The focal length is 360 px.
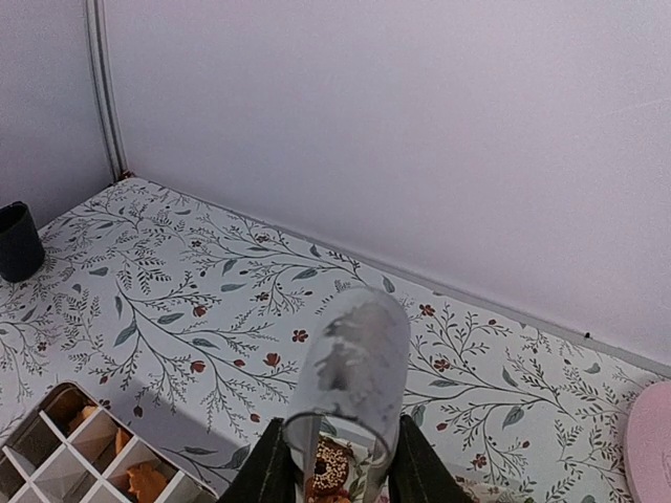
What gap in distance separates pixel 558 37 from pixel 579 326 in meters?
0.344

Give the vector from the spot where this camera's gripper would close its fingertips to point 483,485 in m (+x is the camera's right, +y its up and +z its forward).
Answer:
(0.113, -0.131, 0.126)

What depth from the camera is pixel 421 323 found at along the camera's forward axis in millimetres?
378

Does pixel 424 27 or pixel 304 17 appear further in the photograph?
pixel 304 17

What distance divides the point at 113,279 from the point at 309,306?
0.259 meters

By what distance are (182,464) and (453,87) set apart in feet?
1.394

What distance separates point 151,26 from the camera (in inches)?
17.30

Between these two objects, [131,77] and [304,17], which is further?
[131,77]

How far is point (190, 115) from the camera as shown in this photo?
50.1 cm

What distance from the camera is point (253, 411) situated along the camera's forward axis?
0.935 ft

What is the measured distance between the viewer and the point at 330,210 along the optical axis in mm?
472

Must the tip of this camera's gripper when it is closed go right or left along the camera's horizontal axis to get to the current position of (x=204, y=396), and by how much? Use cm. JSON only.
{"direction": "left", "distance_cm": 12.1}

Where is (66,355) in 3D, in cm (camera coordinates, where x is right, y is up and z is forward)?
(-29.2, -11.5, 29.9)

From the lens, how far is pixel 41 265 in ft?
1.327

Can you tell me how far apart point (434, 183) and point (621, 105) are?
22.3 centimetres

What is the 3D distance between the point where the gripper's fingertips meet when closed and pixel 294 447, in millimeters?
24

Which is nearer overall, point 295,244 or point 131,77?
point 295,244

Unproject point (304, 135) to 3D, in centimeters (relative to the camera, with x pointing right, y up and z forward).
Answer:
(-4.0, 14.3, 43.1)

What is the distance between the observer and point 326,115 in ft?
1.321

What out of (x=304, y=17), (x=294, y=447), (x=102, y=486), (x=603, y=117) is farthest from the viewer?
(x=304, y=17)

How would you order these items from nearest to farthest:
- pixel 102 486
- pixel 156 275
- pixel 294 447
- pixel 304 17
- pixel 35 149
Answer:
1. pixel 294 447
2. pixel 102 486
3. pixel 304 17
4. pixel 156 275
5. pixel 35 149

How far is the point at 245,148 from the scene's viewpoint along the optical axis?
1.592ft

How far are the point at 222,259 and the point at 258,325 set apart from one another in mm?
123

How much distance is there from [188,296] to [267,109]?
0.254m

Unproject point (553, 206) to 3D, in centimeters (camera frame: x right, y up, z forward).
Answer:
(23.1, 4.6, 33.3)

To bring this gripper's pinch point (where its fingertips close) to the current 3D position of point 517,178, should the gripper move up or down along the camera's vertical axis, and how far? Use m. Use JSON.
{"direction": "up", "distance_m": 0.127}

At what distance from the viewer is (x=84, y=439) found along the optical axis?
200mm
